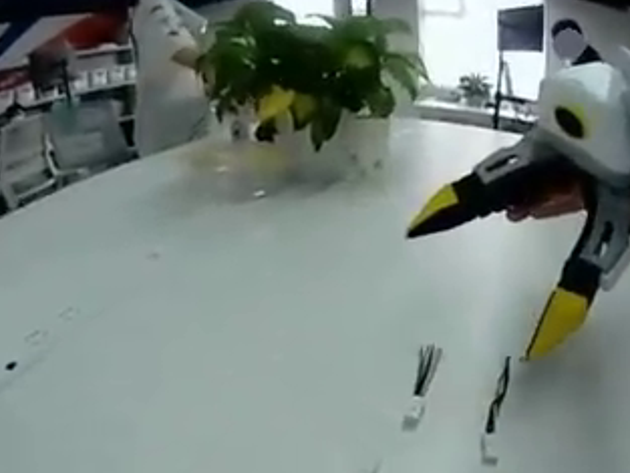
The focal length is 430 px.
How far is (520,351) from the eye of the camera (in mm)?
282

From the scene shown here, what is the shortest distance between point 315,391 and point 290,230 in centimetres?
28.4

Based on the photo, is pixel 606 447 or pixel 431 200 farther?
pixel 431 200

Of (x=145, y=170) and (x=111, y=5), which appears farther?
(x=111, y=5)

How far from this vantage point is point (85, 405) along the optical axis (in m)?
0.237

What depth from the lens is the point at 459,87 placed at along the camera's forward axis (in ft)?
13.163

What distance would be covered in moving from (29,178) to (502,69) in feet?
10.556

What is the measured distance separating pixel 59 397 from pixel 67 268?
0.824 feet

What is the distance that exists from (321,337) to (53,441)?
0.201m

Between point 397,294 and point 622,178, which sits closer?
point 622,178

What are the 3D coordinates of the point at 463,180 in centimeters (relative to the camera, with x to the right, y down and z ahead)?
(11.0, -4.6, 30.5)

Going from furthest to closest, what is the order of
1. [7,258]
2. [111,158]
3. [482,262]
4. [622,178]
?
1. [111,158]
2. [7,258]
3. [482,262]
4. [622,178]

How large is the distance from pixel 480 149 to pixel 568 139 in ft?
3.121

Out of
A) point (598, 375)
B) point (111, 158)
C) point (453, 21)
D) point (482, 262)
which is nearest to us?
point (598, 375)

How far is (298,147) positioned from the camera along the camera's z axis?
676 millimetres

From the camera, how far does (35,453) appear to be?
0.193 meters

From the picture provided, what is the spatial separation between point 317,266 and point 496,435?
247mm

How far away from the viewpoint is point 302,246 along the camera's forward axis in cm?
46.3

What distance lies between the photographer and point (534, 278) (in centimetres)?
39.3

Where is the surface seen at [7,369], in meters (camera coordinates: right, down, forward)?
(-0.255, 0.092, 0.271)

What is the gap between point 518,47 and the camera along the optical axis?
2.552 meters

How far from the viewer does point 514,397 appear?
0.236m

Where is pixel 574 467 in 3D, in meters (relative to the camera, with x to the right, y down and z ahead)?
(0.148, 0.119, 0.179)
